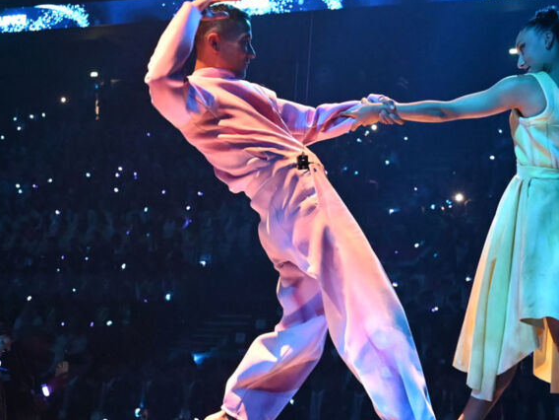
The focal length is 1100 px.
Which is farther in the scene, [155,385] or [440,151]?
[440,151]

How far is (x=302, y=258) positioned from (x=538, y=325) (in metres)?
0.78

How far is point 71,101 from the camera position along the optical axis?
36.6 ft

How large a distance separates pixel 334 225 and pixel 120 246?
672cm

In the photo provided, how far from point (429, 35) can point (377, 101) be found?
651cm

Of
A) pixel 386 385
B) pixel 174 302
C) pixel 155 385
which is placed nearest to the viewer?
pixel 386 385

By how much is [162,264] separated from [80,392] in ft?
6.42

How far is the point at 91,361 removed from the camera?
835 cm

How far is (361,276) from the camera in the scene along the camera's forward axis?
11.3 ft

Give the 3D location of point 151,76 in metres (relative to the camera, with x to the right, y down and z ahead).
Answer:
(-0.42, -0.44, 3.61)

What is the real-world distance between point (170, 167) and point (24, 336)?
3.03m

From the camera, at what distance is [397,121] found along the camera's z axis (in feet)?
11.9

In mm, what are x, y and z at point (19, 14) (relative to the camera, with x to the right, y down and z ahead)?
(-2606, -1956, 10927)

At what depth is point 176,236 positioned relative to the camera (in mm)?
9793

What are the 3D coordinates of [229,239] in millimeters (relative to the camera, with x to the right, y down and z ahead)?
(-434, 252, 9594)

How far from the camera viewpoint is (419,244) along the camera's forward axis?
9.06 meters

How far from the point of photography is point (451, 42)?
9.88 meters

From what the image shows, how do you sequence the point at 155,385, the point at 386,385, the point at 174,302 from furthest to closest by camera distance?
the point at 174,302 → the point at 155,385 → the point at 386,385

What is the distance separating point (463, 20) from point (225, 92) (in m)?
6.49

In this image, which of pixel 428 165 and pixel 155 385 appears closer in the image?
pixel 155 385

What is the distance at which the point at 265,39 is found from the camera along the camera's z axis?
34.0 feet

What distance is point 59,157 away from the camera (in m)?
10.9
